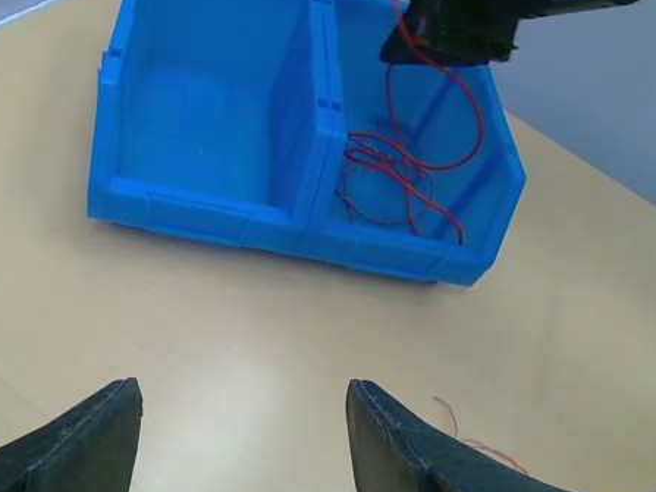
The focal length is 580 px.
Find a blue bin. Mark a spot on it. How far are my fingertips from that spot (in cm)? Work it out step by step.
Where the fingertips would meet: at (242, 389), depth ≈ 14.9 cm
Blue bin: at (213, 121), depth ≈ 52.0 cm
Forward = object depth − fingertip depth = 52.0 − 14.9 = 37.1 cm
Right of the fingertips ≈ -4.1 cm
Down from the fingertips ≈ -20.3 cm
Total distance = √(forward² + right² + down²) = √(37.1² + (-4.1)² + (-20.3)²) = 42.5 cm
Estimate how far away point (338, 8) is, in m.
0.50
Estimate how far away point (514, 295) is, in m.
0.51
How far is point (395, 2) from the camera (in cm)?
50.0
